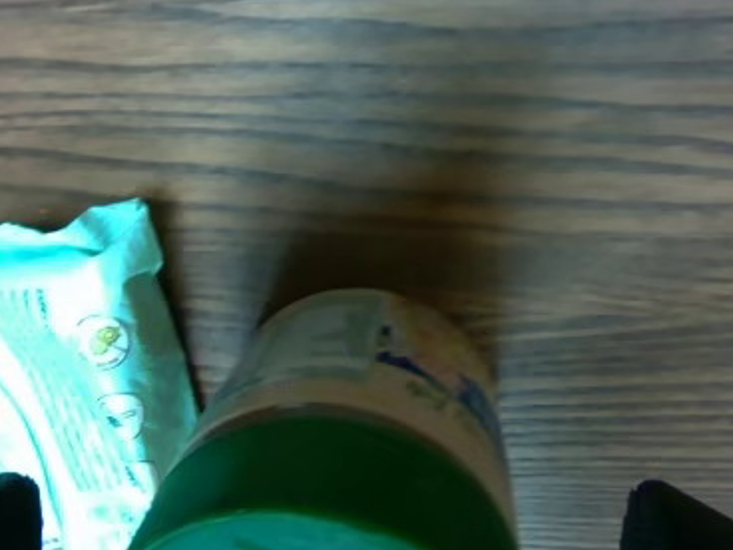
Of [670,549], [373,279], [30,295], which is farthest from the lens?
[373,279]

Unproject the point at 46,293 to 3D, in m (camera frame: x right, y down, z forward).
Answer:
(-0.069, 0.004, 0.136)

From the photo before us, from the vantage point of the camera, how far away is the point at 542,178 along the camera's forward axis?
0.483 ft

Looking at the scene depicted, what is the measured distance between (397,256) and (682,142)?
2.64 inches

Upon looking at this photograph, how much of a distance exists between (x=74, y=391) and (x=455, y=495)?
0.098 metres

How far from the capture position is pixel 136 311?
143 mm

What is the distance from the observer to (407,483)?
0.092 m

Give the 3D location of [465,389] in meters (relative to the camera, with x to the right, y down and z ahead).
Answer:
(0.020, 0.023, 0.130)

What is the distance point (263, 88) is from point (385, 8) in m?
0.032

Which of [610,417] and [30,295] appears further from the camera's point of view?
[610,417]

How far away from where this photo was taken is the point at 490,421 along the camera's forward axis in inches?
5.20

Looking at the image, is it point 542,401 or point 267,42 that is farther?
point 542,401

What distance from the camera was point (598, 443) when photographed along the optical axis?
0.552ft

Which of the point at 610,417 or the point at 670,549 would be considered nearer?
the point at 670,549

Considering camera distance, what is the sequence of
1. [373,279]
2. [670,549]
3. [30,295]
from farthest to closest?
[373,279] → [30,295] → [670,549]

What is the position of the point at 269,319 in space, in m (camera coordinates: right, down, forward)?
(-0.024, 0.011, 0.159)

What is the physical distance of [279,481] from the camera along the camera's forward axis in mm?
87

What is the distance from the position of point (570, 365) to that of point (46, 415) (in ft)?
0.425

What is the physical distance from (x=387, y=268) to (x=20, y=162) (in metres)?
0.096

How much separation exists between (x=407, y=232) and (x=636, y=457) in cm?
8.4

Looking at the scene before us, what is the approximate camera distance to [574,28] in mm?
136

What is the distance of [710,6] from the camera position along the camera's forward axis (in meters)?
0.133

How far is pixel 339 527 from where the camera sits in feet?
0.269
